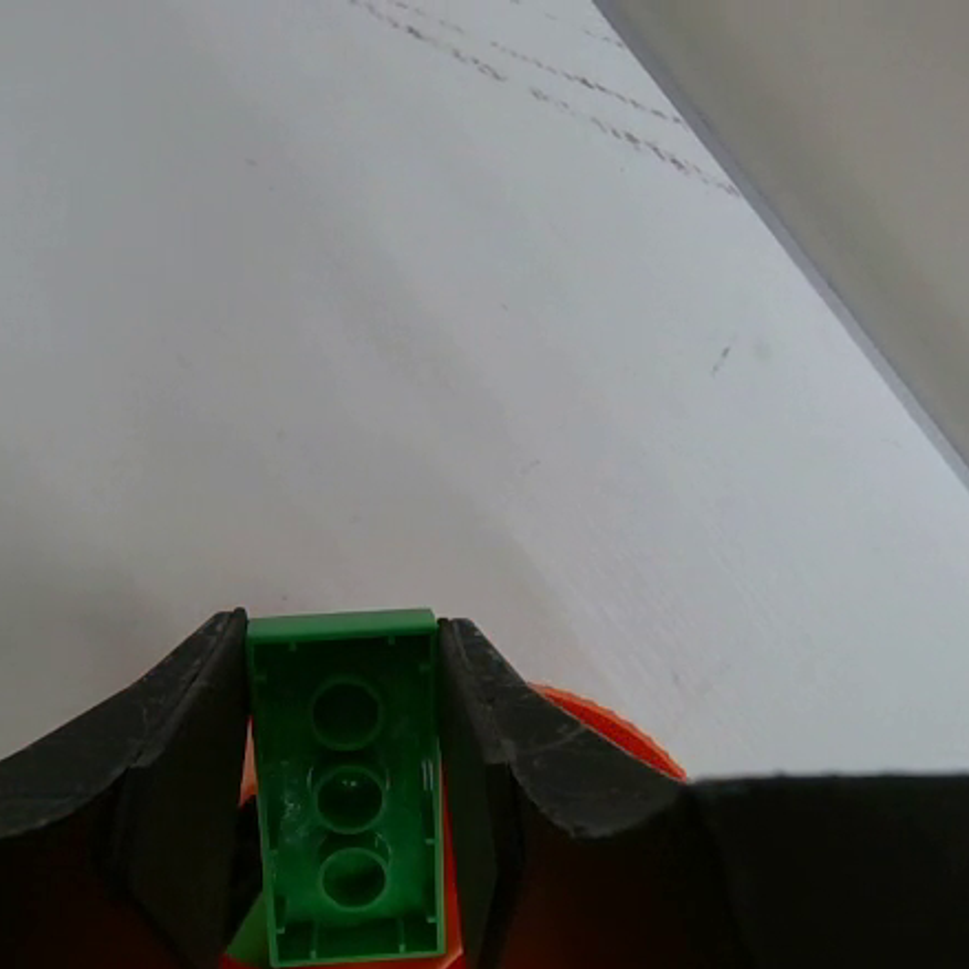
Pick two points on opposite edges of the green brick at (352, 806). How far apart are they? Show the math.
Real size ≈ 6.0 cm
Edges: (340, 613), (362, 959)
Size in the image = sqrt((362 - 340)^2 + (959 - 613)^2) = 347 px
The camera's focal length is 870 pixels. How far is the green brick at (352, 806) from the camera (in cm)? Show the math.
Depth = focal length * real size / size in the image = 870 * 6.0 / 347 = 15.0 cm
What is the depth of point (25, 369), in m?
0.261
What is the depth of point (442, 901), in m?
0.148
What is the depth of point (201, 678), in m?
0.111
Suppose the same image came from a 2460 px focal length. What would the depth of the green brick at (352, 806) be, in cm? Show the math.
Depth = focal length * real size / size in the image = 2460 * 6.0 / 347 = 42.5 cm
